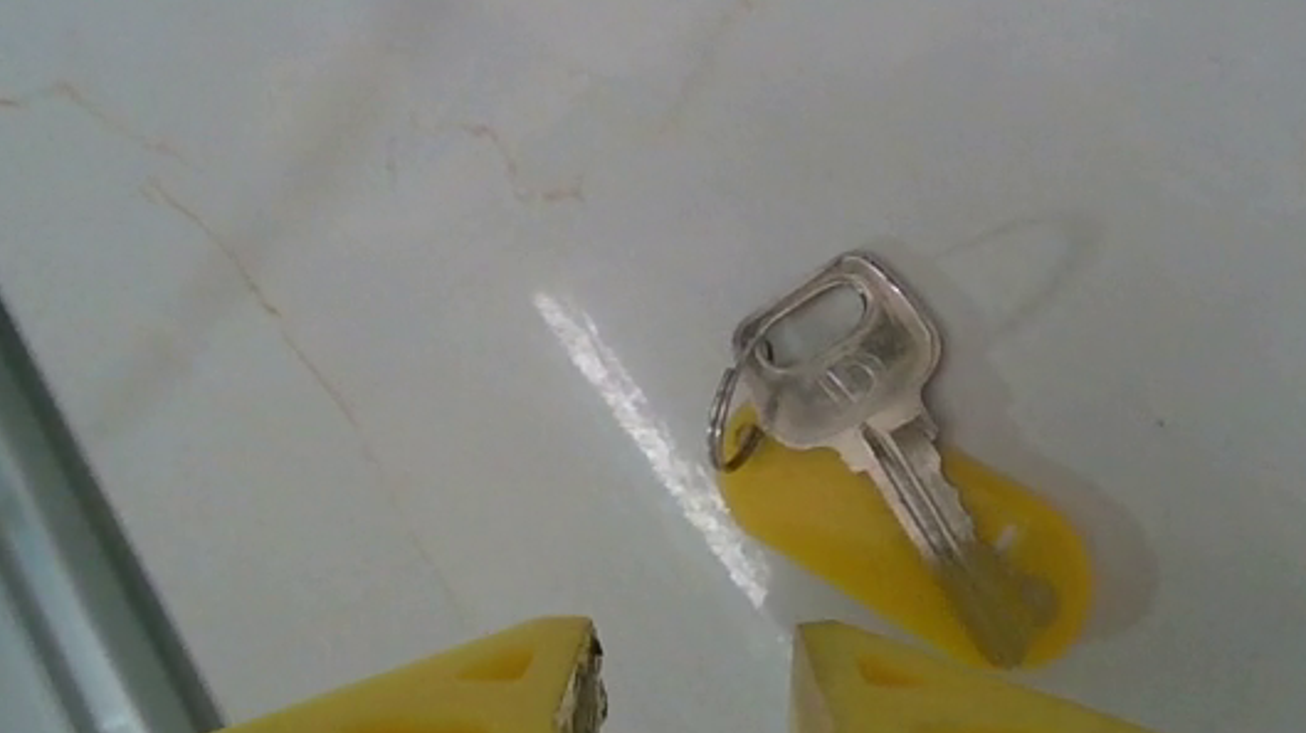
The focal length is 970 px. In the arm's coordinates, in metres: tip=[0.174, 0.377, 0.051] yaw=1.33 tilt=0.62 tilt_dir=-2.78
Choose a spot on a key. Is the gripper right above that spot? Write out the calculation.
Key: pixel (865, 391)
Going straight down, the gripper lands at: (794, 584)
Gap right in the picture ≈ 0.009 m
Gap up in the picture ≈ 0.026 m
Picture right, in the arm's axes = (cos(yaw), sin(yaw)) = (cos(1.33), sin(1.33)) = (0.238, 0.971)
Picture up, in the arm's axes = (-sin(yaw), cos(yaw)) = (-0.971, 0.238)
Move = gap right × picture right + gap up × picture up = 0.009 × (0.238, 0.971) + 0.026 × (-0.971, 0.238) = (-0.023, 0.015) m
Goal = tip + move = (0.174, 0.377) + (-0.023, 0.015) = (0.151, 0.392) m
Length of the move = √((-0.023)² + 0.015²) = 0.027 m
Lined up (within 0.02 m)? 0.027 ≥ 0.02, so no
